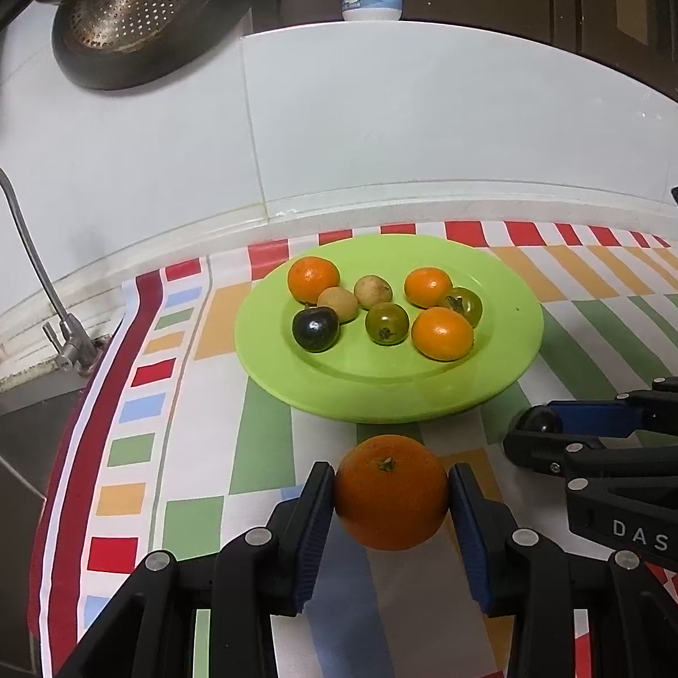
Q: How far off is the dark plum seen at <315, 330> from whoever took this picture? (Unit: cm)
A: Approximately 21.3 cm
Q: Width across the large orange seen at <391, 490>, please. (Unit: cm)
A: Approximately 3.7 cm
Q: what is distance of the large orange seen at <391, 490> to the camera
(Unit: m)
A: Approximately 0.102 m
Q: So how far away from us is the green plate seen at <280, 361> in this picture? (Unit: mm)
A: Approximately 207 mm
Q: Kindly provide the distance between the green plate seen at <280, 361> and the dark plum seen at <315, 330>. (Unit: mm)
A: Approximately 29 mm
